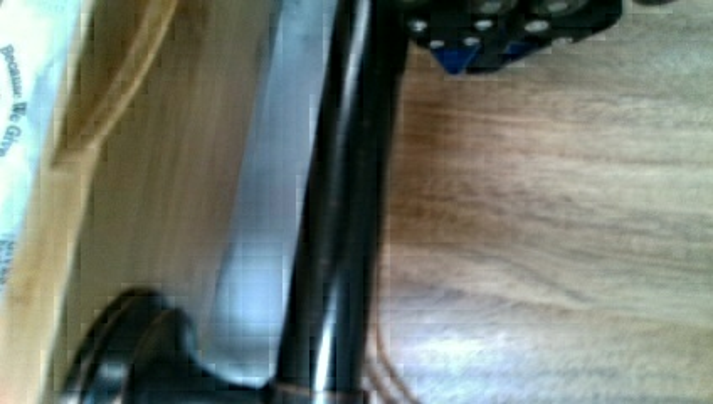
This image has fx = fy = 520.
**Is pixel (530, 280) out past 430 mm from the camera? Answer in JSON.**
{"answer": false}

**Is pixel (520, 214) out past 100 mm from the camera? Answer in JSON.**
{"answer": true}

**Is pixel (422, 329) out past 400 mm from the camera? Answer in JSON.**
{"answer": false}

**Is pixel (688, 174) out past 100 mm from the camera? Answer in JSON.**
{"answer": true}

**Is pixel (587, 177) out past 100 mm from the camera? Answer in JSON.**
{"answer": true}

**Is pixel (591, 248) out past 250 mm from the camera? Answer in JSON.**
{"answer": false}

